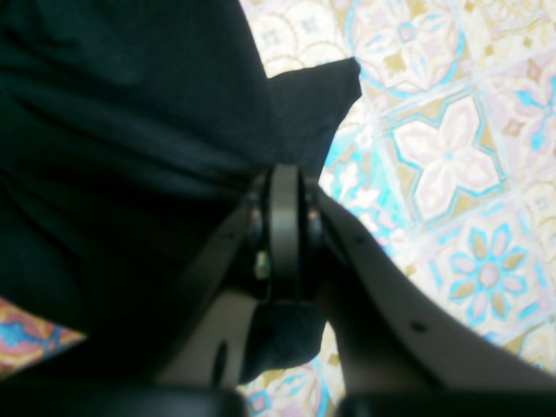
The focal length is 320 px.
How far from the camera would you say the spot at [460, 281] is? Looks like 21.3 centimetres.
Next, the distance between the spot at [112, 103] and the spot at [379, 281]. 15.4 centimetres or so.
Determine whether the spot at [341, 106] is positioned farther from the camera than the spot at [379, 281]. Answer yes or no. Yes
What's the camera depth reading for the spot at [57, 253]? 16.3 centimetres.
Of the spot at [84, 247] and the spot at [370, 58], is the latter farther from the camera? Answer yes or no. Yes
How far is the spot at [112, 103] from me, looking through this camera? Somewhere near 16.0 centimetres.
